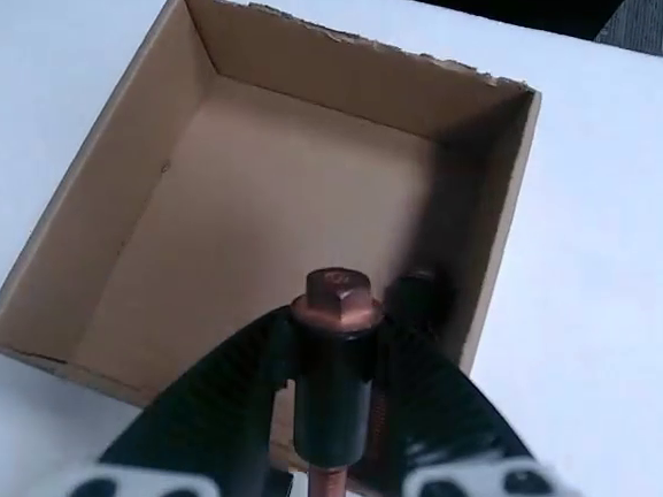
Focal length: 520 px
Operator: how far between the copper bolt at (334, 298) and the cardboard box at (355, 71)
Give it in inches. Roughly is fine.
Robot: 5 inches
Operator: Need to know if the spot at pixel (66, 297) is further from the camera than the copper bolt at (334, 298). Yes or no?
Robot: Yes
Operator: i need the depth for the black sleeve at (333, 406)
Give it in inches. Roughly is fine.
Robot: 5 inches
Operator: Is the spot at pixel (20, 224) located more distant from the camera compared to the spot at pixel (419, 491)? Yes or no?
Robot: Yes
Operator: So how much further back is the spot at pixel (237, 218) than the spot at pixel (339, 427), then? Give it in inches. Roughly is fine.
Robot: 4 inches
